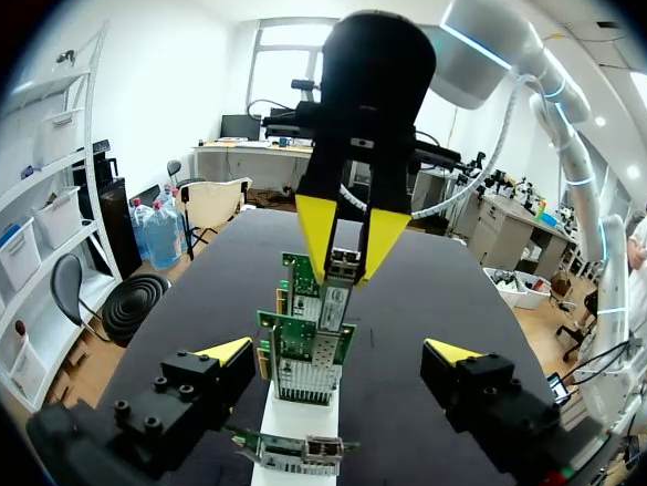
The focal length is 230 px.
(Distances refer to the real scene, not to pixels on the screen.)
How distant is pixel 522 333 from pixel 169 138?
2875 mm

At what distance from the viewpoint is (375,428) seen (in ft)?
0.62

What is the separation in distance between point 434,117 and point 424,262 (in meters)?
2.79

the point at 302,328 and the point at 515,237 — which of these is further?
the point at 515,237

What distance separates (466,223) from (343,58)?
96.14 inches

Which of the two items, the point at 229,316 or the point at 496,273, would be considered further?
the point at 496,273

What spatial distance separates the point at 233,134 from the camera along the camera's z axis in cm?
271.8

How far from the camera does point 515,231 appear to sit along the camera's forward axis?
1.44m

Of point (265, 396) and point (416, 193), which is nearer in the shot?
point (265, 396)

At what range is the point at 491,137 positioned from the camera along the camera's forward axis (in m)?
2.21

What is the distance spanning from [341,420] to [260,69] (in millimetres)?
3575

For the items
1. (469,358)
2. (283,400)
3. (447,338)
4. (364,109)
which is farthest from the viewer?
(447,338)

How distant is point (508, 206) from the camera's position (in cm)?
159.2

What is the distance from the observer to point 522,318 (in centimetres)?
136.0

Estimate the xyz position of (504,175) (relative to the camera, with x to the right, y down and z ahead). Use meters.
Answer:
(1.612, -0.644, 1.562)

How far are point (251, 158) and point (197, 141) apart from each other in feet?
2.56

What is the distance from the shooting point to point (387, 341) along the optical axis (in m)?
0.31

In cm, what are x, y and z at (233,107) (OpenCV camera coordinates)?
(-127.2, -190.1, 269.7)

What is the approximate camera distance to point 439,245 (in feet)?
2.02

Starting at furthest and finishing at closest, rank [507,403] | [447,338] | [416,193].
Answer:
[416,193] → [447,338] → [507,403]

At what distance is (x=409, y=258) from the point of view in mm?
522

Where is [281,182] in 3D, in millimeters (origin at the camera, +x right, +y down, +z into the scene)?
(-558, -805, 2972)

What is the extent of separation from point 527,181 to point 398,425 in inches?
129.50
